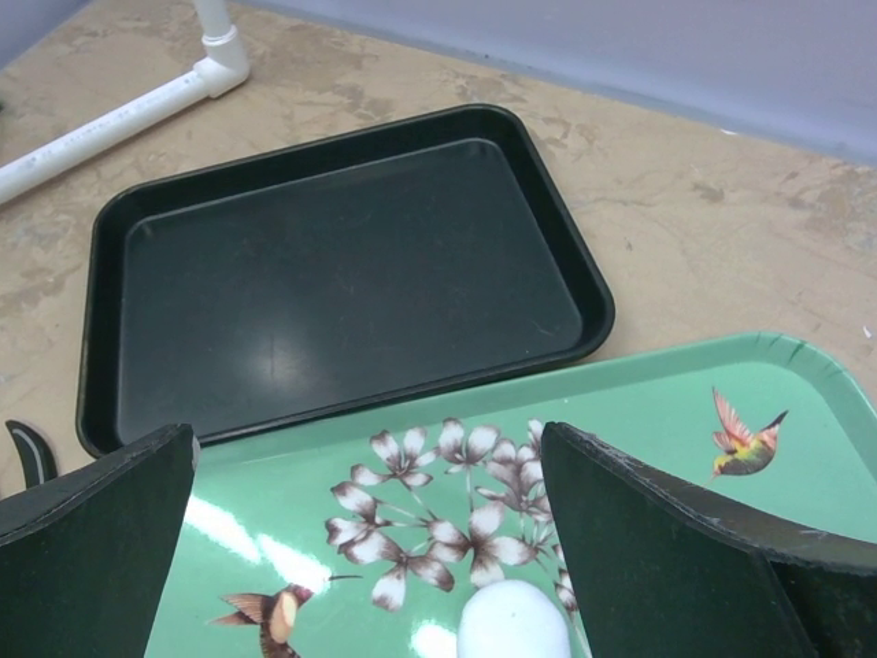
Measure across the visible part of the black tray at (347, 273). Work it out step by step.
Real size ≈ 34.1 cm
Edges: (84, 332), (573, 222)
Apparent size = √((573 − 84)² + (332 − 222)²) = 501 px
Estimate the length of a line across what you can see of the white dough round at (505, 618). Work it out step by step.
Real size ≈ 4.8 cm
Edges: (462, 618), (563, 618)
Apparent size = 563 − 462 = 101 px
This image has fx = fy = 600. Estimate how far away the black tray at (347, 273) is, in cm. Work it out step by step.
Depth = focal length × real size ÷ apparent size = 600 × 34.1 ÷ 501 = 40.8 cm
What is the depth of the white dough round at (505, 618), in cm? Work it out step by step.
Depth = focal length × real size ÷ apparent size = 600 × 4.8 ÷ 101 = 28.5 cm
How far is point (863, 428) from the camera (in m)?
0.313
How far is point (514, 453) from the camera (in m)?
0.342
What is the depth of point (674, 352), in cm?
34.8
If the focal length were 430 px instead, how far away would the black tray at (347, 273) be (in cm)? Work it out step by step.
Depth = focal length × real size ÷ apparent size = 430 × 34.1 ÷ 501 = 29.3 cm
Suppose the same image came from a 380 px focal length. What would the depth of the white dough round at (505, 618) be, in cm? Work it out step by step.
Depth = focal length × real size ÷ apparent size = 380 × 4.8 ÷ 101 = 18.1 cm
